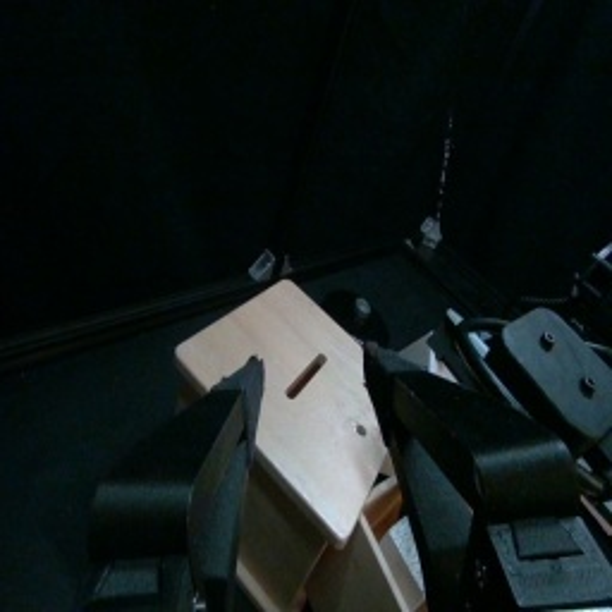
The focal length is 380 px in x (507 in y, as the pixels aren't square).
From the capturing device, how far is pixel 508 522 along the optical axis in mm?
71

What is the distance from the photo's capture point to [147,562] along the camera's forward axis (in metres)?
0.068

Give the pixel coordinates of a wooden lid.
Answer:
[285,383]

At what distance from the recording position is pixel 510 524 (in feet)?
0.233

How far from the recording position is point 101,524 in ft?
0.224
